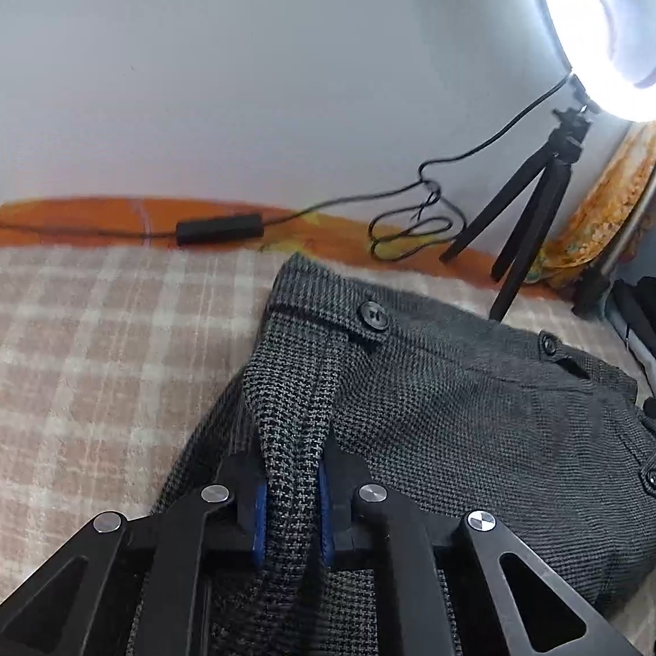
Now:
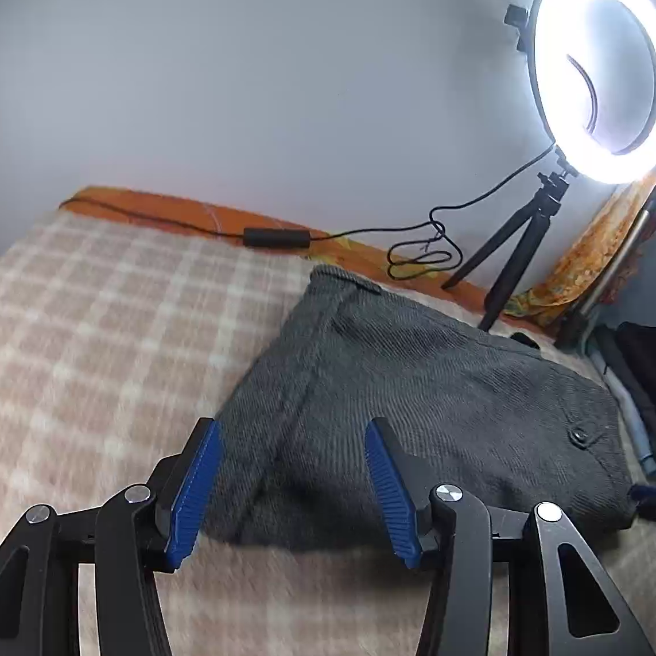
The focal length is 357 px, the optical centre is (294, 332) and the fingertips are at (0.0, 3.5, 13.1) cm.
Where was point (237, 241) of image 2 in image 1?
[170, 243]
